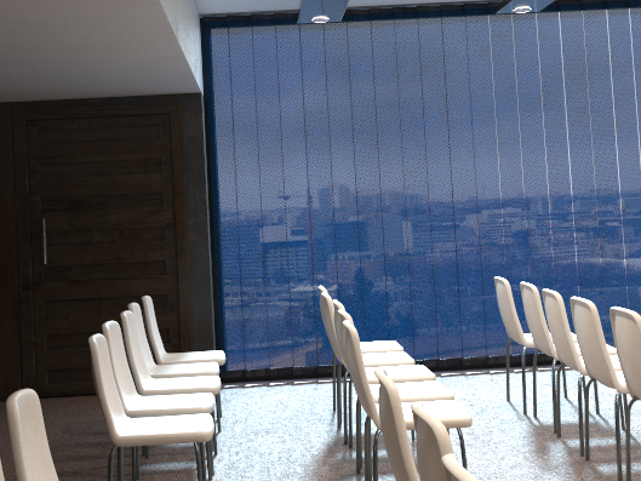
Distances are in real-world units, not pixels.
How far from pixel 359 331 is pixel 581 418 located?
130 inches

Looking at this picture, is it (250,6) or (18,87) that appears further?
(250,6)

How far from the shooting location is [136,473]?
5937 millimetres

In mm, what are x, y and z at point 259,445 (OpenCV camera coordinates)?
(-378, 1253, 6674)

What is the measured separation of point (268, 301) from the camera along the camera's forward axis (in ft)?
29.7

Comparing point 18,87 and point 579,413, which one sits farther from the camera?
point 18,87

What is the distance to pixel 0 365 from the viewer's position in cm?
871

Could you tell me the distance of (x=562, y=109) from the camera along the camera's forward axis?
9.21 metres

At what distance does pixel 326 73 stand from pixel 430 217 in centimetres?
152

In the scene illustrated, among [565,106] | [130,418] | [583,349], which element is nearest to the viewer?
[130,418]

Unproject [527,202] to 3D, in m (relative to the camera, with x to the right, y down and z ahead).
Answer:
(1.77, -0.33, 9.17)

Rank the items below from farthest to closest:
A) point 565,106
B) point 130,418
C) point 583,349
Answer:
point 565,106 → point 583,349 → point 130,418

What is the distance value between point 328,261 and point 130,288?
1.69 m

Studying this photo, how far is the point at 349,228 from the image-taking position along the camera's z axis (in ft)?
29.9

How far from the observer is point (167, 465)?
245 inches

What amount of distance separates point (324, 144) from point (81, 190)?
208 cm

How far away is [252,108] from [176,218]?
1163 mm

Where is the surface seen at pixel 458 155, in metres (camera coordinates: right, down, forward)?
(1.18, -0.73, 9.14)

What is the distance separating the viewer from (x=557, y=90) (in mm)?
9193

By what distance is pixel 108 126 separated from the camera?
875 centimetres

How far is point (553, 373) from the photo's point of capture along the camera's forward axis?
6659 mm

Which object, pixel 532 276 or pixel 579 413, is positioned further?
pixel 532 276

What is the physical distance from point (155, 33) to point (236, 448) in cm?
257
